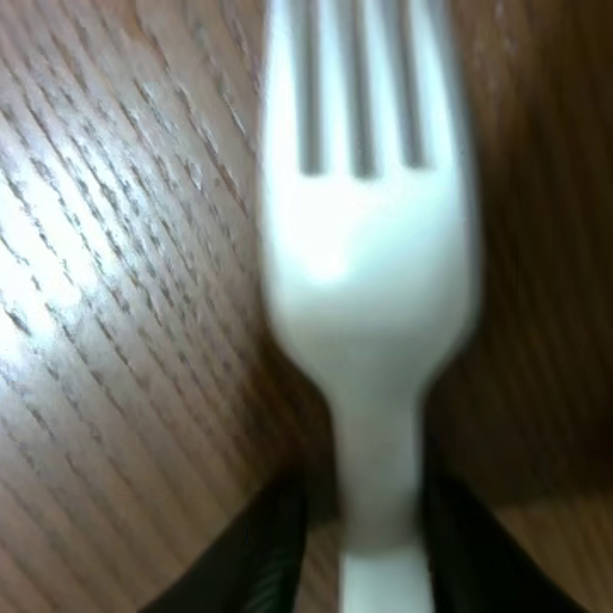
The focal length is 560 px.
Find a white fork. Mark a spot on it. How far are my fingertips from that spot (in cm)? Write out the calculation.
Where the fingertips would meet: at (351, 502), depth ≈ 9.5 cm
White fork: at (366, 181), depth ≈ 6.8 cm
Forward = object depth − fingertip depth = 6.8 − 9.5 = -2.7 cm
Right of the fingertips ≈ 0.2 cm
Down from the fingertips ≈ -4.9 cm
Straight-line distance = √(forward² + right² + down²) = √((-2.7)² + 0.2² + (-4.9)²) = 5.6 cm
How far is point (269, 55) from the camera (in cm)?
6.8
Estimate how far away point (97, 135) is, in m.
0.071
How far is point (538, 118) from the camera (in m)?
0.074
